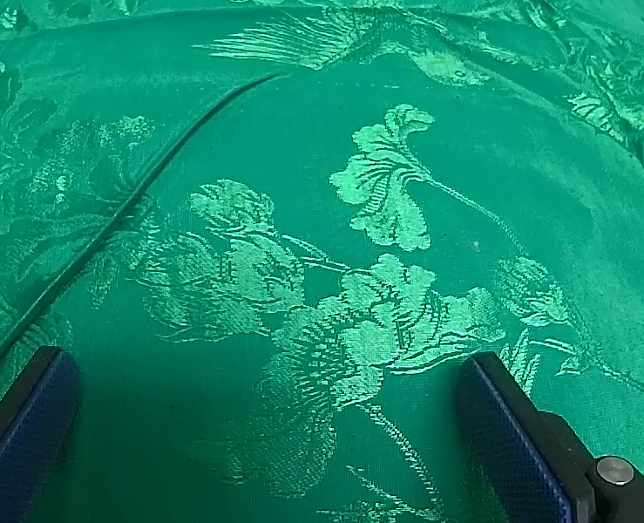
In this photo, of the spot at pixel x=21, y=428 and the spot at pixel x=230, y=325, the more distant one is the spot at pixel x=230, y=325.
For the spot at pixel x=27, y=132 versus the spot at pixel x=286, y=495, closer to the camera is the spot at pixel x=286, y=495.
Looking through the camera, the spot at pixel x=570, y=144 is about 17 cm away.
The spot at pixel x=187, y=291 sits 13 cm from the camera.
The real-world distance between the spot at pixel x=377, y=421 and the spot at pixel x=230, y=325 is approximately 4 cm.
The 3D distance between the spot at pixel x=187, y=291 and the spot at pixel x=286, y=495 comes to 5 cm.
